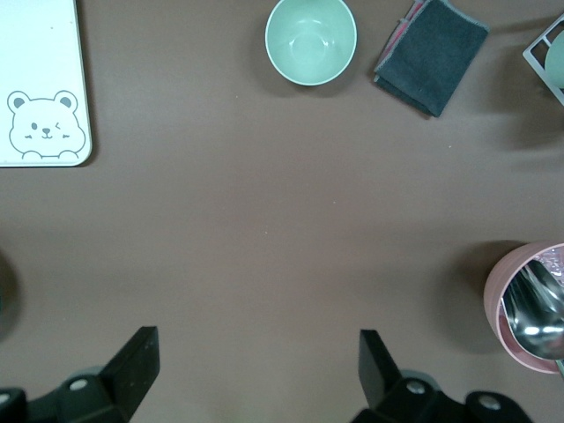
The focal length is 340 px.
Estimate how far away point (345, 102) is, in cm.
50.6
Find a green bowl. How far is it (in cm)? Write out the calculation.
Pixel: (310, 37)
Opposite edges: (265, 42), (356, 42)
Apparent span = 356 - 265 = 91 px
True span ≈ 12.0 cm
Distance = focal length × true span / apparent span = 340 × 12.0 / 91 = 44.8 cm
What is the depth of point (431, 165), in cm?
52.3
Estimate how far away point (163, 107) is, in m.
0.51
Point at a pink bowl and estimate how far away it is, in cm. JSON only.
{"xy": [509, 264], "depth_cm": 47.6}
